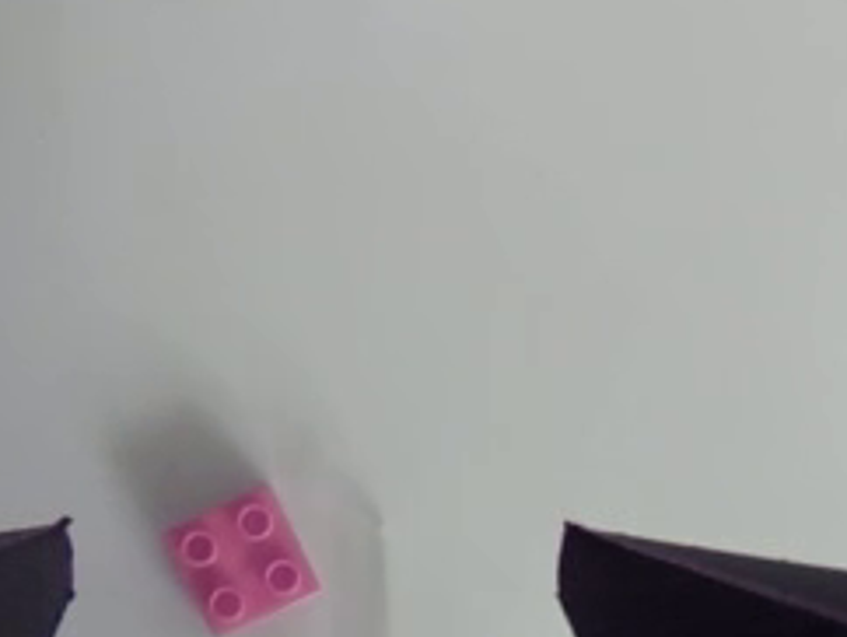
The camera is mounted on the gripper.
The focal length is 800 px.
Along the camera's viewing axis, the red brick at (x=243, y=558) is 20.6 cm out.
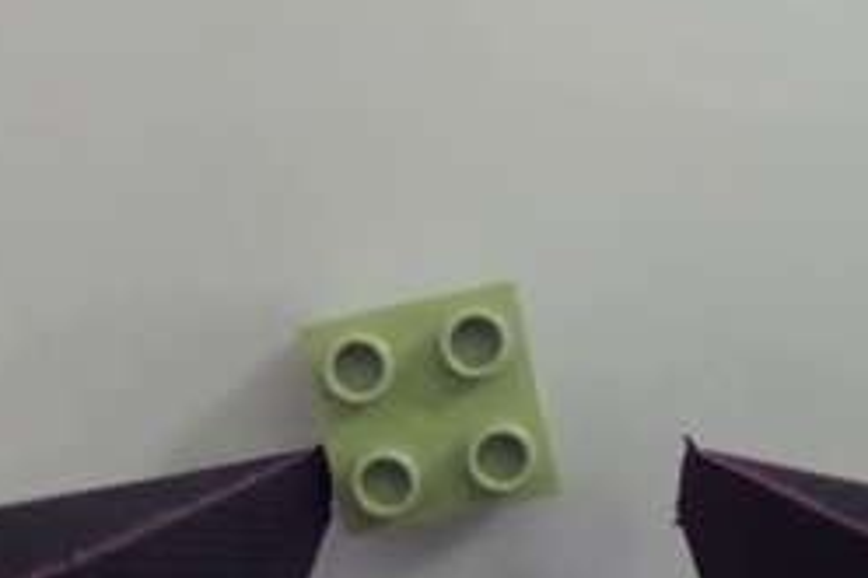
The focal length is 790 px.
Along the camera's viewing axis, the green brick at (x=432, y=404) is 11.2 cm out.
